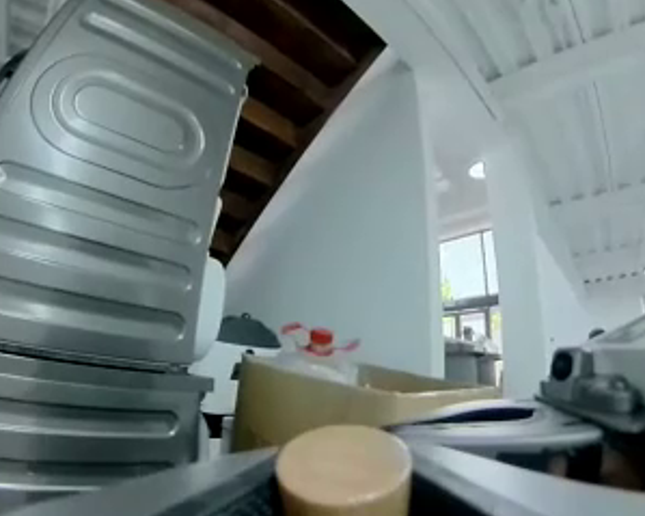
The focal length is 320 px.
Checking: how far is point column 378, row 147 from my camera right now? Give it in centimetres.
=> Roughly 156.0cm from the viewpoint.
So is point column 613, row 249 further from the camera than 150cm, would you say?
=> Yes.
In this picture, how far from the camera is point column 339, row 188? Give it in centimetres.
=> Estimated at 168.4cm.
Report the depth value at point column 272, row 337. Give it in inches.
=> 57.7in, roughly.
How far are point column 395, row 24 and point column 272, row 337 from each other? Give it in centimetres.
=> Somewhere around 154.4cm.
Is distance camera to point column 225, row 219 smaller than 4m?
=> Yes.
